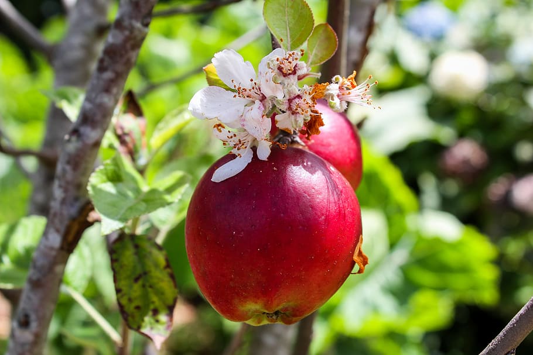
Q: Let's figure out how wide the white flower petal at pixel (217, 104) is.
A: Just about 13 millimeters.
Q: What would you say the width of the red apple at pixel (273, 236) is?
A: 70 millimeters or so.
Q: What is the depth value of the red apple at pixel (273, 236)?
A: Roughly 349 millimeters.
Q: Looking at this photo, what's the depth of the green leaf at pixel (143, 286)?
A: Its depth is about 449 millimeters.
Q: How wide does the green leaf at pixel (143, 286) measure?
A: About 29 millimeters.
